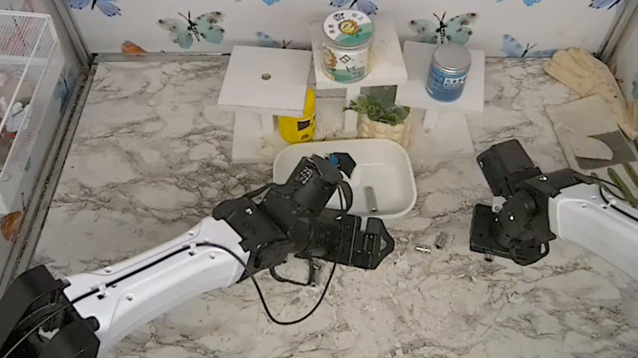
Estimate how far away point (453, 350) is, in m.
0.844
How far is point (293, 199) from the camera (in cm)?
64.0
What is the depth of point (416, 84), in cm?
97.4
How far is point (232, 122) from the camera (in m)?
1.109
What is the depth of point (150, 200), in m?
1.010
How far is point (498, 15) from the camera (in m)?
1.180
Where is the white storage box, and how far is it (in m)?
(384, 177), 1.044 m
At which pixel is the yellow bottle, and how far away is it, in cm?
(302, 129), 102.7 cm
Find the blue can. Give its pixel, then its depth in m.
(450, 64), 0.899 m
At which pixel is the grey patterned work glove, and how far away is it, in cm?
(588, 129), 110.7 cm
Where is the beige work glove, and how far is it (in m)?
(582, 69), 1.205 m
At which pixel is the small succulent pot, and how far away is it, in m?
(376, 121), 1.000 m
